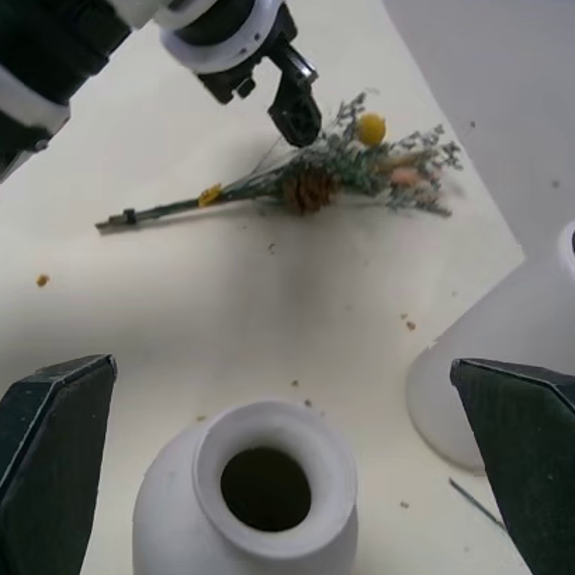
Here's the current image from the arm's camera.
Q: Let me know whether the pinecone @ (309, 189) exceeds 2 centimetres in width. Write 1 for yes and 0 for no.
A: 1
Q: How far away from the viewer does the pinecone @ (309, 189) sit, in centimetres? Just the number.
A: 38.5
